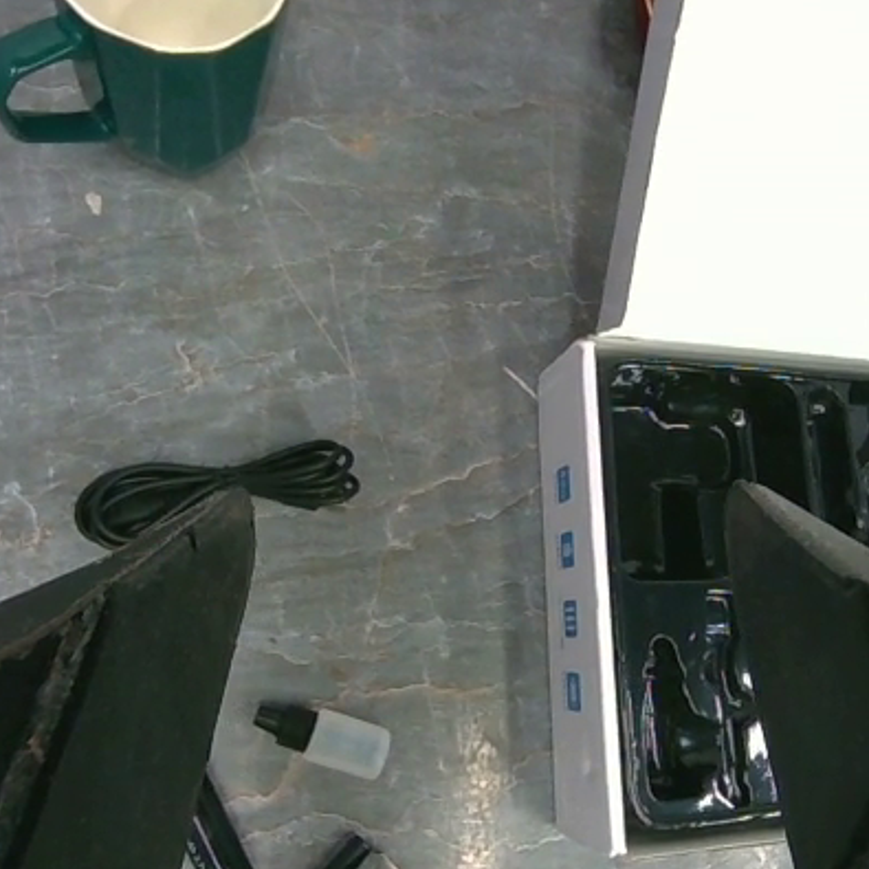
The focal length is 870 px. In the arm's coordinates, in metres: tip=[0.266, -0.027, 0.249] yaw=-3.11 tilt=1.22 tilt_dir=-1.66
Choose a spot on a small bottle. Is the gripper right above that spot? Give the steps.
Small bottle: at (322, 740)
Spot straight below the gripper: (323, 616)
Error right in the picture: about 0.001 m
Error up in the picture: about -0.048 m
Picture right, in the arm's axes = (cos(yaw), sin(yaw)) = (cos(-3.11), sin(-3.11)) = (-1.000, -0.032)
Picture up, in the arm's axes = (-sin(yaw), cos(yaw)) = (0.032, -1.000)
Move = error right * picture right + error up * picture up = 0.001 * (-1.000, -0.032) + (-0.048) * (0.032, -1.000) = (-0.003, 0.048) m
Target = tip + move = (0.266, -0.027) + (-0.003, 0.048) = (0.263, 0.021) m
Length of the move = sqrt((-0.003)^2 + 0.048^2) = 0.048 m
Lined up (within 0.02 m)? 0.048 >= 0.02, so no
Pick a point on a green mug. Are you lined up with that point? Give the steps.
Green mug: at (168, 3)
Spot straight below the gripper: (323, 616)
Error right in the picture: about -0.087 m
Error up in the picture: about 0.237 m
Picture right, in the arm's axes = (cos(yaw), sin(yaw)) = (cos(-3.11), sin(-3.11)) = (-1.000, -0.032)
Picture up, in the arm's axes = (-sin(yaw), cos(yaw)) = (0.032, -1.000)
Move = error right * picture right + error up * picture up = -0.087 * (-1.000, -0.032) + 0.237 * (0.032, -1.000) = (0.095, -0.234) m
Target = tip + move = (0.266, -0.027) + (0.095, -0.234) = (0.361, -0.261) m
Length of the move = sqrt(0.095^2 + (-0.234)^2) = 0.253 m
Lined up (within 0.02 m)? 0.253 >= 0.02, so no
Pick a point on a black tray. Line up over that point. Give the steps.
Black tray: at (676, 531)
Spot straight below the gripper: (323, 616)
Error right in the picture: about 0.157 m
Error up in the picture: about 0.040 m
Picture right, in the arm's axes = (cos(yaw), sin(yaw)) = (cos(-3.11), sin(-3.11)) = (-1.000, -0.032)
Picture up, in the arm's axes = (-sin(yaw), cos(yaw)) = (0.032, -1.000)
Move = error right * picture right + error up * picture up = 0.157 * (-1.000, -0.032) + 0.040 * (0.032, -1.000) = (-0.156, -0.045) m
Target = tip + move = (0.266, -0.027) + (-0.156, -0.045) = (0.110, -0.072) m
Length of the move = sqrt((-0.156)^2 + (-0.045)^2) = 0.162 m
Lined up before the move (within 0.02 m)? 0.162 >= 0.02, so no
